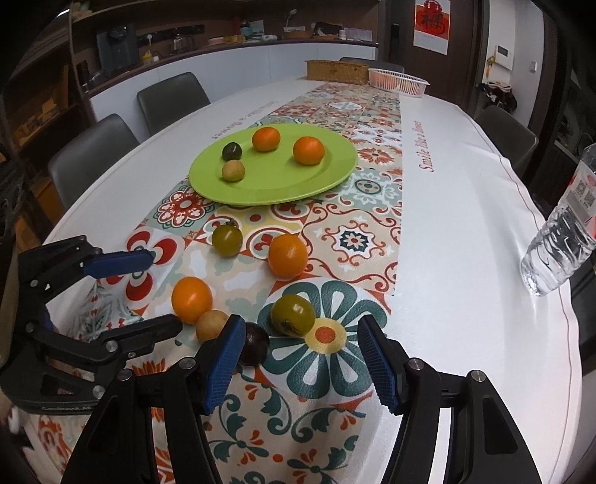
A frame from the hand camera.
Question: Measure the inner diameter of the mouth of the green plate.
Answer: 20 cm.

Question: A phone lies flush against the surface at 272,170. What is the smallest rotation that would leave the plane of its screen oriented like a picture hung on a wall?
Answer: 90 degrees.

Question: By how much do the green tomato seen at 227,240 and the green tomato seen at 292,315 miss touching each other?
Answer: 7 cm.

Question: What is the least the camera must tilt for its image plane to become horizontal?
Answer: 41 degrees.

